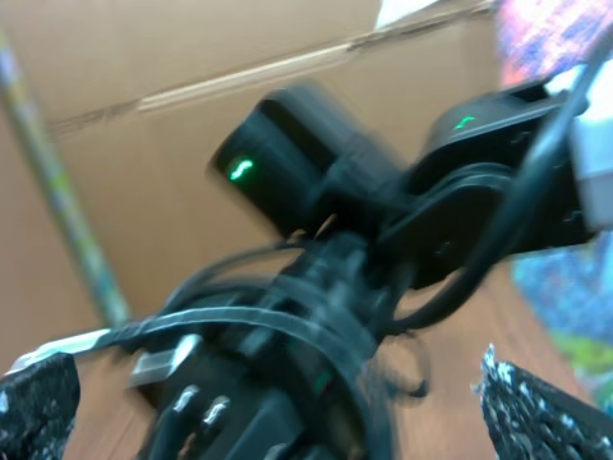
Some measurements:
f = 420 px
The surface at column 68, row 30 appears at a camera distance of 68.4cm.
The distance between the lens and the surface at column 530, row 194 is 15.2cm.
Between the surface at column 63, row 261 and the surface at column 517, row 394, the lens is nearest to the surface at column 517, row 394.
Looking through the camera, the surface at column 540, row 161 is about 15.1cm away.
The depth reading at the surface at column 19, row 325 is 65.3cm.
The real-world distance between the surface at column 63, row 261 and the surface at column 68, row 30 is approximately 41.4cm.
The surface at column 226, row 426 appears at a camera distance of 13.0cm.
